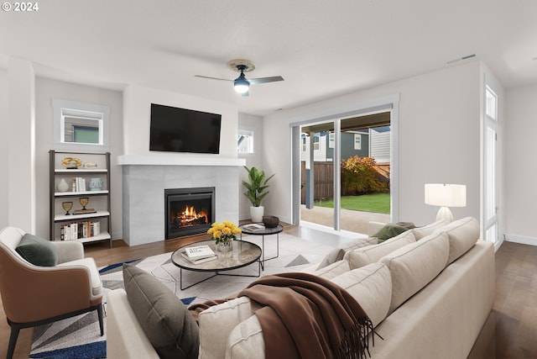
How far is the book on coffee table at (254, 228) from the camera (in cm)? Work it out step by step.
Edge pixels: (241, 227), (265, 227)
Physical size ≈ 33.1 cm
Size in pixels = 265 − 241 = 24 px
Focal length ≈ 270 px
Depth = focal length × physical size / size in pixels = 270 × 33.1 / 24 = 372.4 cm
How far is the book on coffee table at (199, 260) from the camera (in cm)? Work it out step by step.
Edge pixels: (181, 256), (216, 258)
Physical size ≈ 38.0 cm
Size in pixels = √((216 − 181)² + (258 − 256)²) = 35 px
Depth = focal length × physical size / size in pixels = 270 × 38.0 / 35 = 293.1 cm
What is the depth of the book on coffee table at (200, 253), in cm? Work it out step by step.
Edge pixels: (185, 254), (213, 250)
Physical size ≈ 30.6 cm
Size in pixels = √((213 − 185)² + (254 − 250)²) = 28 px
Depth = focal length × physical size / size in pixels = 270 × 30.6 / 28 = 295.1 cm
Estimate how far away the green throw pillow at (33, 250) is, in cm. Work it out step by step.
Edge pixels: (16, 246), (57, 263)
Physical size ≈ 33.9 cm
Size in pixels = √((57 − 16)² + (263 − 246)²) = 44 px
Depth = focal length × physical size / size in pixels = 270 × 33.9 / 44 = 208.0 cm
